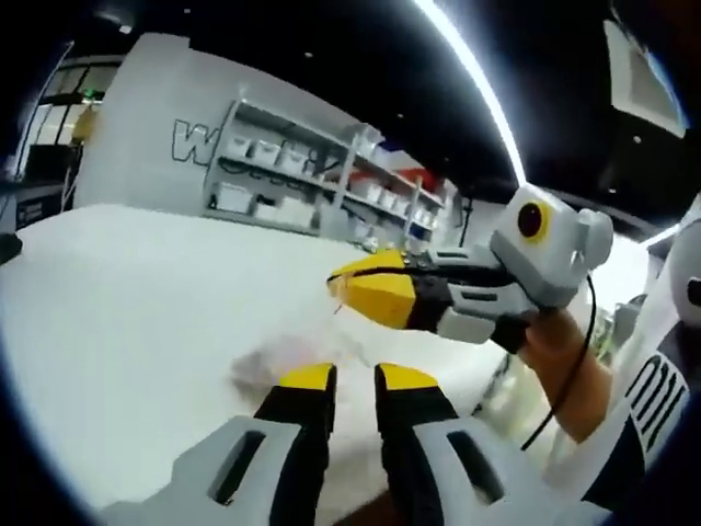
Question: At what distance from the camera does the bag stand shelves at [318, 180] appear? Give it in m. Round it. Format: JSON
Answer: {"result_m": 2.6}

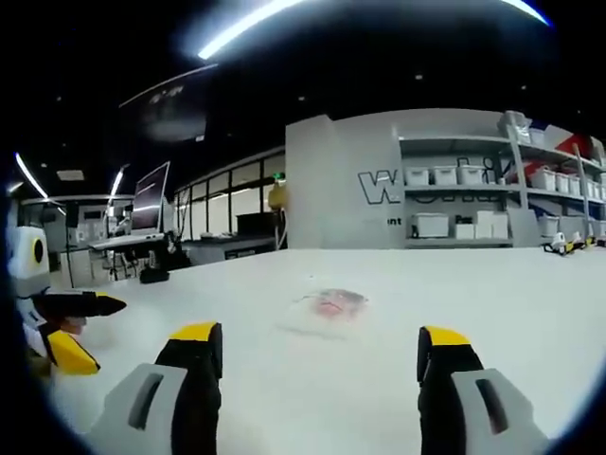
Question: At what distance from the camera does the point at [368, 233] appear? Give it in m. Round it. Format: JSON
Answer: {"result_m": 1.2}

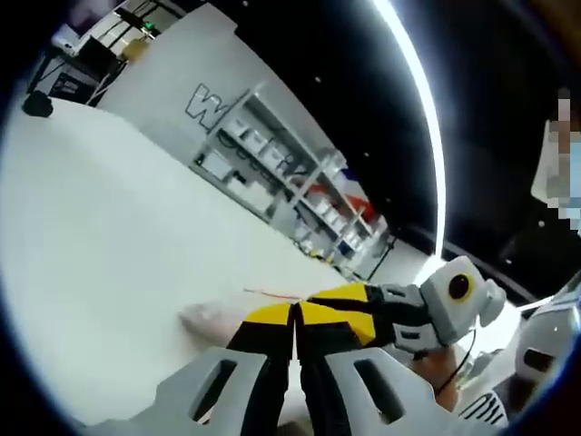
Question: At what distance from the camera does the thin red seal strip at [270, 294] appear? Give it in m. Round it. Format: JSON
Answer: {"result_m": 0.3}

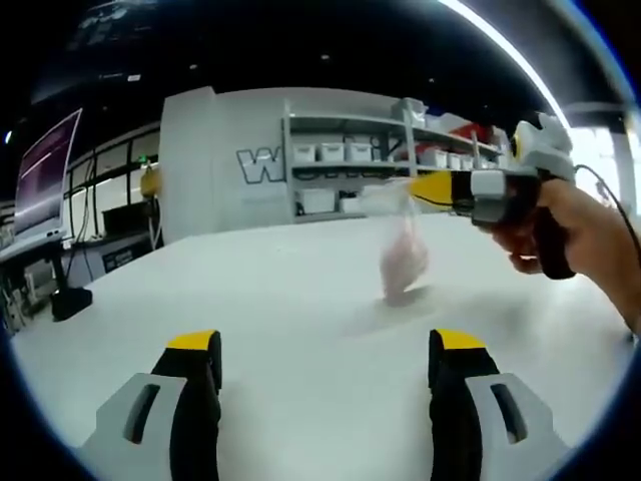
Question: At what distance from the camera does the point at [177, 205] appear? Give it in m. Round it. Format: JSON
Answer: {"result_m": 2.1}

